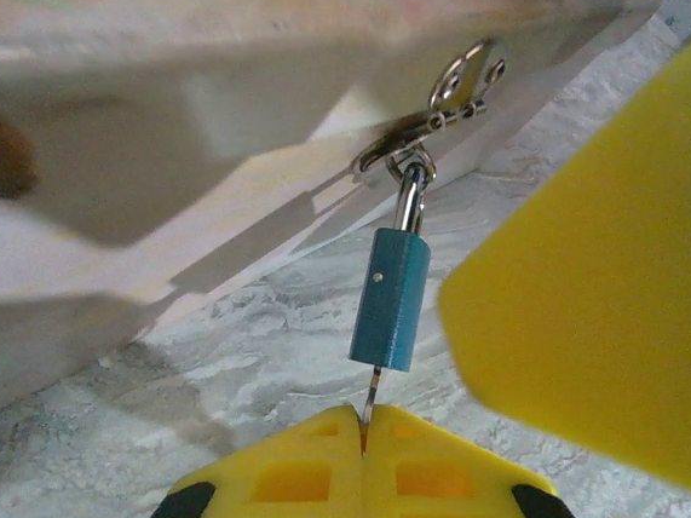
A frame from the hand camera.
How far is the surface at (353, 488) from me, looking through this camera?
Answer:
Roughly 6 cm
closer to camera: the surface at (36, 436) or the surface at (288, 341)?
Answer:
The surface at (36, 436)
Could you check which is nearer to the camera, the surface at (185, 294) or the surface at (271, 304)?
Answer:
The surface at (185, 294)
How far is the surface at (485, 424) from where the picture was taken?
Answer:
Roughly 14 cm
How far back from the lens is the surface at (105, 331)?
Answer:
Roughly 9 cm
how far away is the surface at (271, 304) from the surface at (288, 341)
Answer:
Roughly 1 cm
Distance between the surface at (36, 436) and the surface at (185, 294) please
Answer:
Roughly 4 cm
